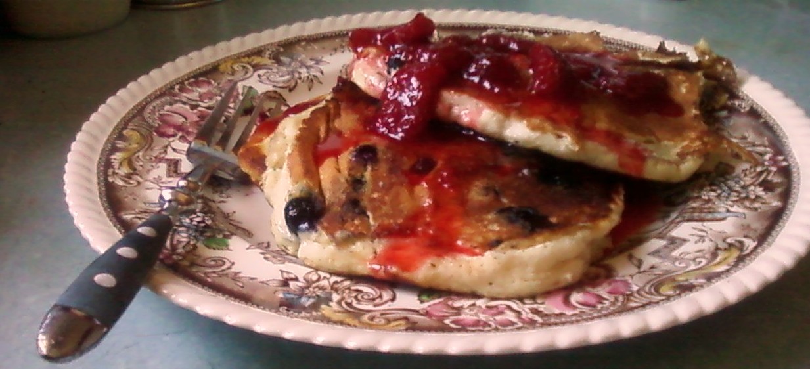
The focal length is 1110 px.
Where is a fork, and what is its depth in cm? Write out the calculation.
Location: (148, 236)
Opposite edges: (48, 360), (263, 96)
Size in the image = sqrt((263 - 48)^2 + (360 - 96)^2) = 340 px
Actual size: about 9.8 cm
Depth = focal length * actual size / size in the image = 1110 * 9.8 / 340 = 32.0 cm
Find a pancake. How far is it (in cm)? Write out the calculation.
Location: (577, 109)
Opposite edges: (354, 54), (730, 145)
Size in the image = sqrt((730 - 354)^2 + (145 - 54)^2) = 387 px
Actual size: about 13.2 cm
Depth = focal length * actual size / size in the image = 1110 * 13.2 / 387 = 37.9 cm
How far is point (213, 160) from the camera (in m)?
0.409
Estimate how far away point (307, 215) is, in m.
0.350
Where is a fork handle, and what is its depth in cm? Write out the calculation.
Location: (102, 292)
Opposite edges: (44, 357), (169, 216)
Size in the image = sqrt((169 - 44)^2 + (357 - 216)^2) = 188 px
Actual size: about 5.2 cm
Depth = focal length * actual size / size in the image = 1110 * 5.2 / 188 = 30.7 cm
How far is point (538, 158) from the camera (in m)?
0.365
